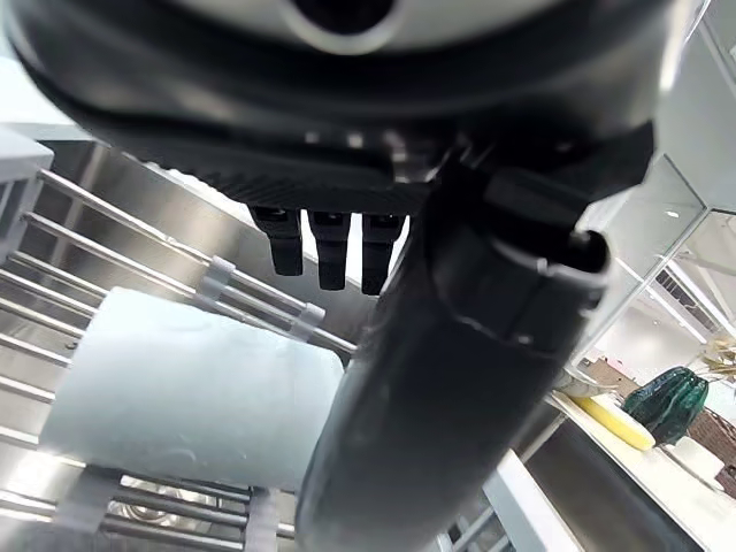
The spot at pixel [372, 342] and the spot at pixel [131, 400]: how much farther off is the second one in millimeters? Just the number.
Answer: 56
Work out which of the spot at pixel [568, 29] and the spot at pixel [220, 375] is closer to the camera.
Answer: spot at pixel [568, 29]
camera to the spot at pixel [385, 421] distance pls
Use millimeters. Just the number.
Answer: 64
Let me know the depth of the spot at pixel [584, 176]. Use millimeters. Just the number.
Answer: 49
Tell me the distance between the camera and the spot at pixel [612, 109]. Use millimeters. Just the number.
Answer: 45
